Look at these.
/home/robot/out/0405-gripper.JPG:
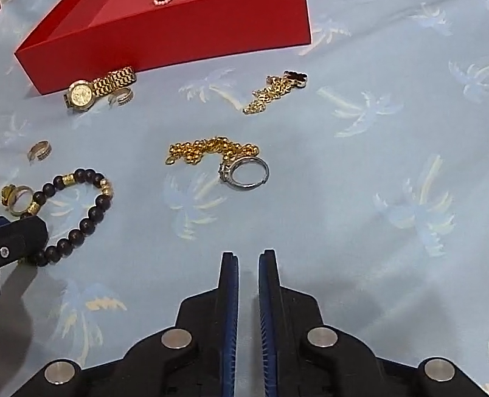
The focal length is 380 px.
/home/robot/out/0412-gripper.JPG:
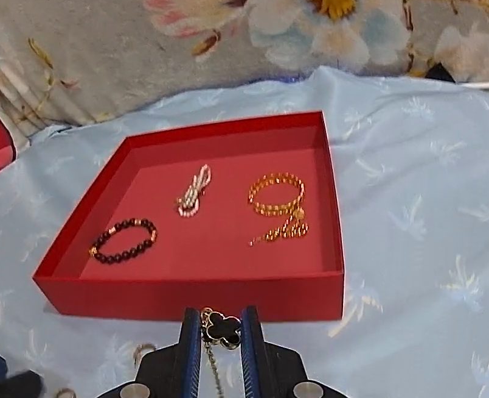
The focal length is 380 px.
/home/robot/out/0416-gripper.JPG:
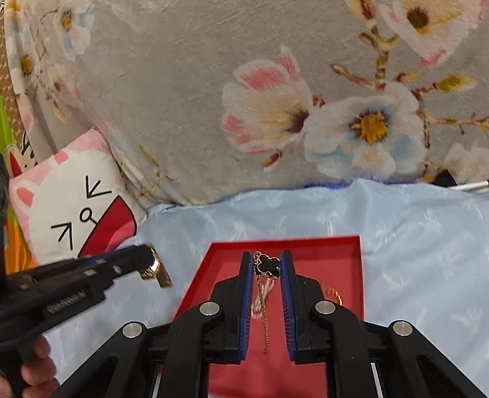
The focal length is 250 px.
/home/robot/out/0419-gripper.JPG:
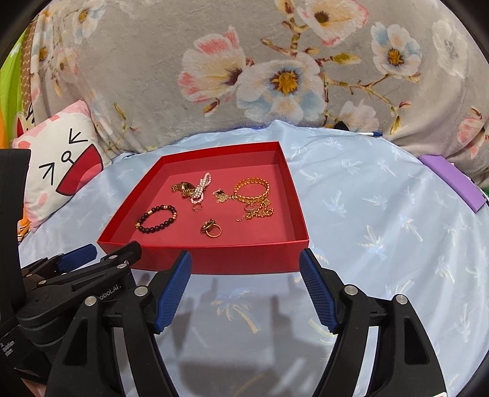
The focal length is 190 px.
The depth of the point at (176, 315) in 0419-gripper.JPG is sixteen centimetres.
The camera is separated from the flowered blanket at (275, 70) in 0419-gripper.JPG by thirty-five centimetres.
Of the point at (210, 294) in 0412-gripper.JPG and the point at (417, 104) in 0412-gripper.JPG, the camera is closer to the point at (210, 294) in 0412-gripper.JPG.
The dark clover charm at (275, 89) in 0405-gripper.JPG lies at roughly twenty-two centimetres from the camera.
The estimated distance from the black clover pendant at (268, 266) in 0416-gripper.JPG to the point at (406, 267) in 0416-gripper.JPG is twenty-nine centimetres.
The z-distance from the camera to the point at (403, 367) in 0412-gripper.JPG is twenty-one centimetres.
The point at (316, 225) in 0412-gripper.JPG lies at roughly thirty-three centimetres from the camera.
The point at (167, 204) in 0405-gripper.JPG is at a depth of nineteen centimetres.
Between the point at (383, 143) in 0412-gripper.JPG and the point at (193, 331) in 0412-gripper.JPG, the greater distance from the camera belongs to the point at (383, 143) in 0412-gripper.JPG.
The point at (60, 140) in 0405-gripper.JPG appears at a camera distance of twenty-four centimetres.
